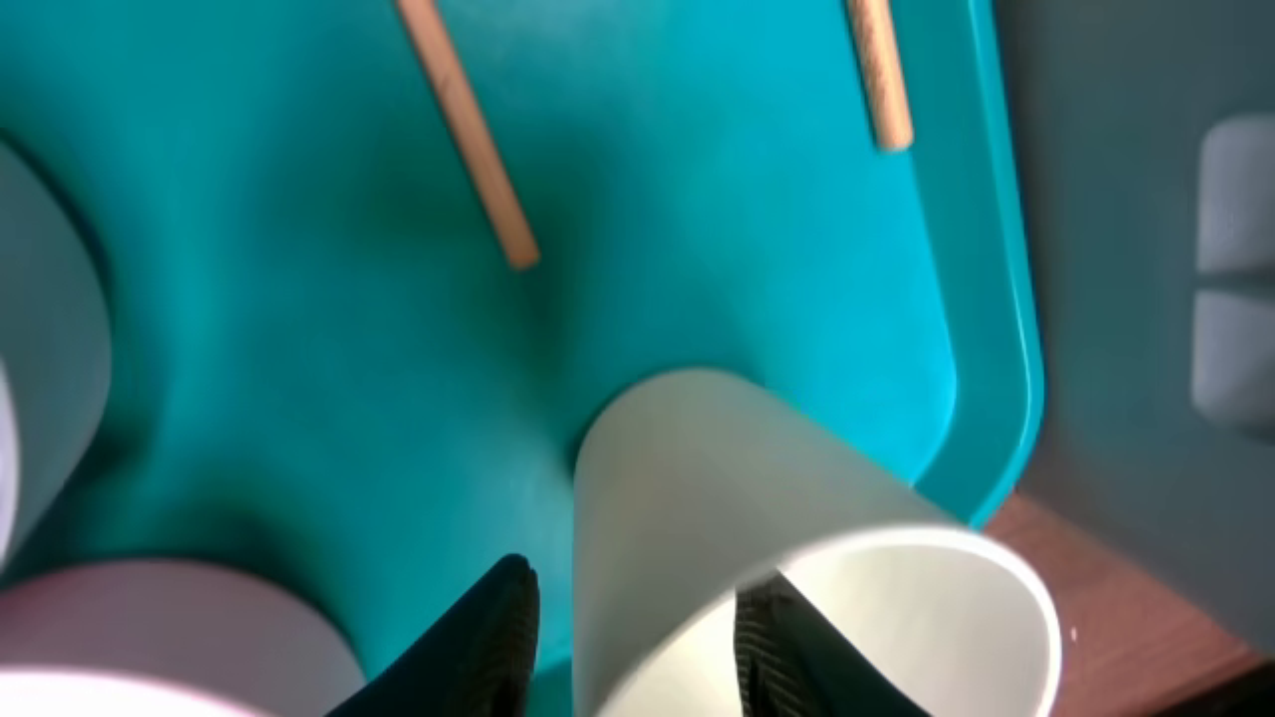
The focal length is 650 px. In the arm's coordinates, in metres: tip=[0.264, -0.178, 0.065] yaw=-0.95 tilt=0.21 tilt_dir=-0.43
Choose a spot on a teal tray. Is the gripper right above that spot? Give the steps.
Teal tray: at (365, 379)
Spot straight below the gripper: (632, 589)
Gap right in the image: about -0.051 m
Gap up in the image: about 0.008 m
Image right, in the arm's axes = (cos(yaw), sin(yaw)) = (cos(-0.95), sin(-0.95)) = (0.582, -0.813)
Image up, in the arm's axes = (-sin(yaw), cos(yaw)) = (0.813, 0.582)
Move = gap right * image right + gap up * image up = -0.051 * (0.582, -0.813) + 0.008 * (0.813, 0.582) = (-0.023, 0.046) m
Goal = tip + move = (0.264, -0.178) + (-0.023, 0.046) = (0.241, -0.132) m
Length of the move = sqrt((-0.023)^2 + 0.046^2) = 0.051 m
Lined up (within 0.02 m)? 0.051 >= 0.02, so no
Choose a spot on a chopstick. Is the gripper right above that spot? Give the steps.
Chopstick: at (507, 220)
Spot straight below the gripper: (632, 589)
Gap right in the image: about -0.017 m
Gap up in the image: about 0.044 m
Image right, in the arm's axes = (cos(yaw), sin(yaw)) = (cos(-0.95), sin(-0.95)) = (0.582, -0.813)
Image up, in the arm's axes = (-sin(yaw), cos(yaw)) = (0.813, 0.582)
Move = gap right * image right + gap up * image up = -0.017 * (0.582, -0.813) + 0.044 * (0.813, 0.582) = (0.026, 0.039) m
Goal = tip + move = (0.264, -0.178) + (0.026, 0.039) = (0.290, -0.139) m
Length of the move = sqrt(0.026^2 + 0.039^2) = 0.047 m
Lined up (within 0.02 m)? 0.047 >= 0.02, so no
